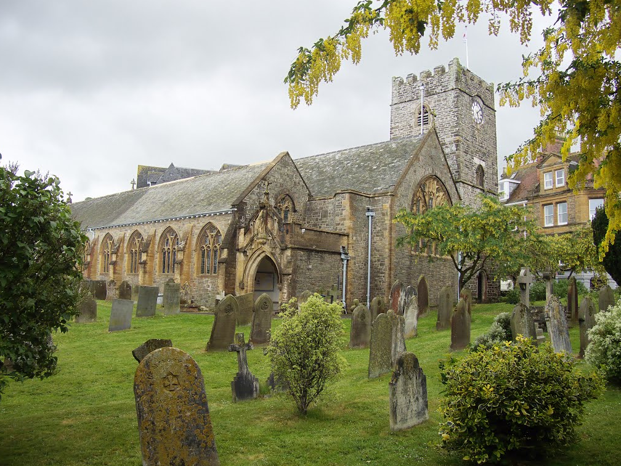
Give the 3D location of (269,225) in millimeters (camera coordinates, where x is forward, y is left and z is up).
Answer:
(22293, 1792, 310)

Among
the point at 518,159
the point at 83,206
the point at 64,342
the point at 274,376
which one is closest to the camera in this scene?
the point at 518,159

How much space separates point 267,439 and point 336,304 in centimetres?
231

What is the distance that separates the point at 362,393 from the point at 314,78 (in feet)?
19.9

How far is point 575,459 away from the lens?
19.7ft

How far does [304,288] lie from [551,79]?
56.9ft

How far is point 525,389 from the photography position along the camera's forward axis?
577 cm

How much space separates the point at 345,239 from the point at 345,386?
14941 mm

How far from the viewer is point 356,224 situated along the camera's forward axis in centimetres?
2508

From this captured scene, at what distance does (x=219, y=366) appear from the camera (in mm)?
12007

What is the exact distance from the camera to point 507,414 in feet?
18.4

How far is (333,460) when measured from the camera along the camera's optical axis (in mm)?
6189

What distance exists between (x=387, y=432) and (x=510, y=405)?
6.64 ft

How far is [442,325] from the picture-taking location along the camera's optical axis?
16428 mm

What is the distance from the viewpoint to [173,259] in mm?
29917

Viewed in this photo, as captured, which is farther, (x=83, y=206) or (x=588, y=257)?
(x=83, y=206)

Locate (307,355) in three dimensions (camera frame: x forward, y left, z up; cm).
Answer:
(787, 4, -190)

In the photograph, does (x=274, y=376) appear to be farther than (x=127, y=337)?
No

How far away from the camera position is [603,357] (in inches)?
355

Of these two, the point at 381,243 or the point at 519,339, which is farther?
the point at 381,243

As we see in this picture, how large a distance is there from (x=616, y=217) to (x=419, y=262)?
21.6 meters

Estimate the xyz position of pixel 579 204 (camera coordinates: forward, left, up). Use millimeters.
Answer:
(33263, -17537, 1828)

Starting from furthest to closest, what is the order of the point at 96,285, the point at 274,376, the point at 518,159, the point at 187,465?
the point at 96,285
the point at 274,376
the point at 518,159
the point at 187,465
